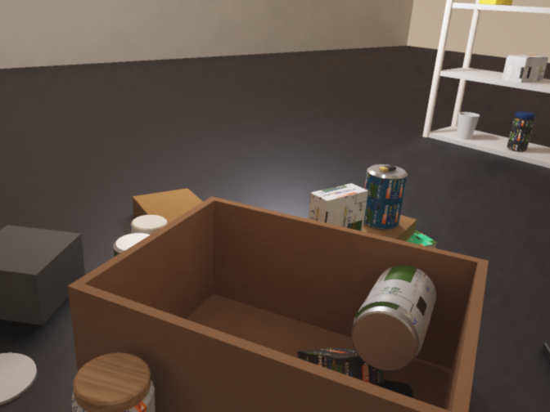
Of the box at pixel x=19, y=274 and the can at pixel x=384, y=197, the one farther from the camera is the can.
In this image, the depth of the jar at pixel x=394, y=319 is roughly 544 mm.
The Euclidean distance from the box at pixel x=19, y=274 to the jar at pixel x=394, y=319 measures 515 mm.
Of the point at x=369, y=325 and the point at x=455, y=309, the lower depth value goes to the point at x=369, y=325.
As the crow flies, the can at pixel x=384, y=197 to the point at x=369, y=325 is 432 mm.
